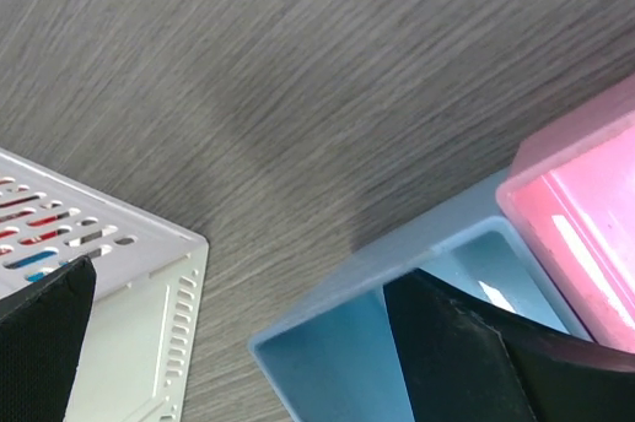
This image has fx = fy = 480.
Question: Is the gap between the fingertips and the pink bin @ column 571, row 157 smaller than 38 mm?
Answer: no

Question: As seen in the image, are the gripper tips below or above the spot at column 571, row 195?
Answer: below

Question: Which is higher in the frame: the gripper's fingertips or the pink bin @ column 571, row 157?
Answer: the pink bin @ column 571, row 157

